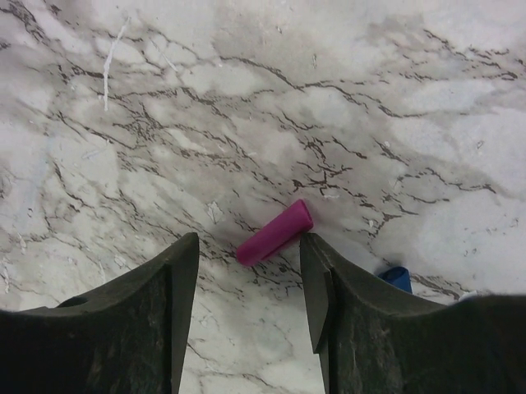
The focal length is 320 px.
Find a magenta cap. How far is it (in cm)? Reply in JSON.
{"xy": [294, 221], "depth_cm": 14.3}
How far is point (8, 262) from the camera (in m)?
0.203
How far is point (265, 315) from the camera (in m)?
0.171
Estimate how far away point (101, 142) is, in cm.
16.0
